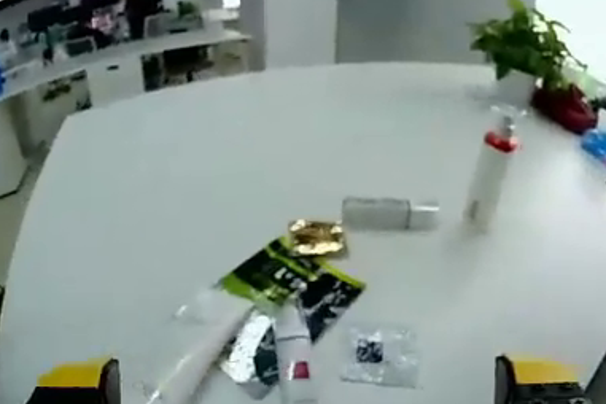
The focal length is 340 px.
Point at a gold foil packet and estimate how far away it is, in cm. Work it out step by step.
Position in the image: (317, 239)
Endpoints: (291, 237), (344, 237)
Apparent size = 344 - 291 = 53 px
Physical size ~ 6.1 cm
Distance from the camera = focal length * physical size / apparent size = 340 * 6.1 / 53 = 39.1 cm
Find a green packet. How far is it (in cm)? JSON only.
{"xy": [274, 275], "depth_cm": 33.9}
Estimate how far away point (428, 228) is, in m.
0.408
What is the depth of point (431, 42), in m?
2.416
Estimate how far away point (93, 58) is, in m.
2.067
